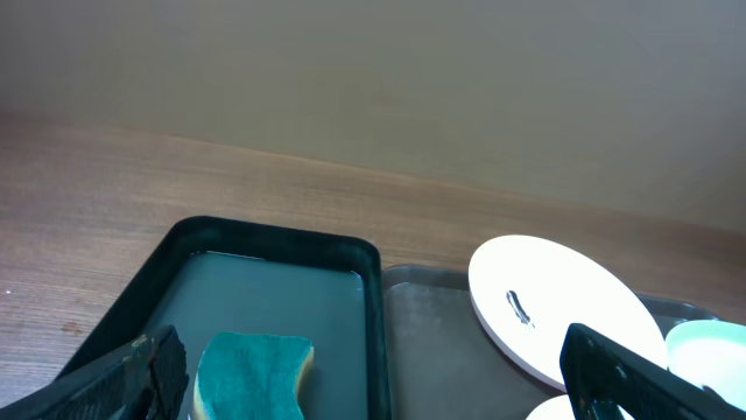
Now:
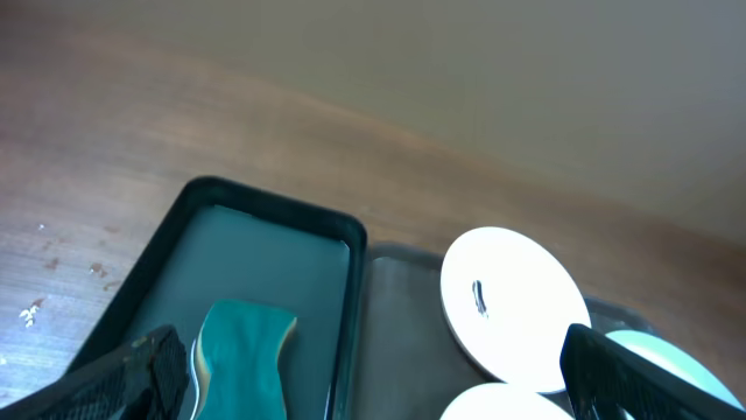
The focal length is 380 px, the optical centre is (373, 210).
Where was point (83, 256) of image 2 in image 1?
[54, 316]
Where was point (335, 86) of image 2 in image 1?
[321, 142]
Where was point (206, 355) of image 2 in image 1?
[206, 397]
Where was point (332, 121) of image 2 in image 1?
[323, 173]
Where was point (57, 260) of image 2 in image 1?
[22, 324]
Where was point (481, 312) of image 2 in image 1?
[525, 322]
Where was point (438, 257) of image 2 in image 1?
[462, 272]
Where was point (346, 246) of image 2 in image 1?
[358, 275]
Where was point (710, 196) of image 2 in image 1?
[717, 187]
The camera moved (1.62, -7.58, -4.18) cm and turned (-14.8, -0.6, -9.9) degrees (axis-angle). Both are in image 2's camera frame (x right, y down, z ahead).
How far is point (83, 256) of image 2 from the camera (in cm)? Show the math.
In image 1: (54, 316)
Lens distortion: small
Corrected for the turn = (54, 316) rotated by (14.8, 0.6, 9.9) degrees = (62, 161)
Shift in y = 161 - 256 = -95 px
Pixels from centre = 161 - 210 = -49 px
Depth = (focal length · move down - pixels from centre · move ahead) / shift = (380 · (-7.58) - (-49) · (-4.18)) / (-95) = (-2880.4 - 204.82) / (-95) = -3085.22 / (-95) = 32.5 cm
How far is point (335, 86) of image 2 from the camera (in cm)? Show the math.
In image 1: (321, 142)
Lens distortion: small
Corrected for the turn = (321, 142) rotated by (14.8, 0.6, 9.9) degrees = (343, 25)
Shift in y = 25 - 86 = -61 px
Pixels from centre = 25 - 210 = -185 px
Depth = (focal length · move down - pixels from centre · move ahead) / shift = (380 · (-7.58) - (-185) · (-4.18)) / (-61) = (-2880.4 - 773.3) / (-61) = -3653.7 / (-61) = 59.9 cm
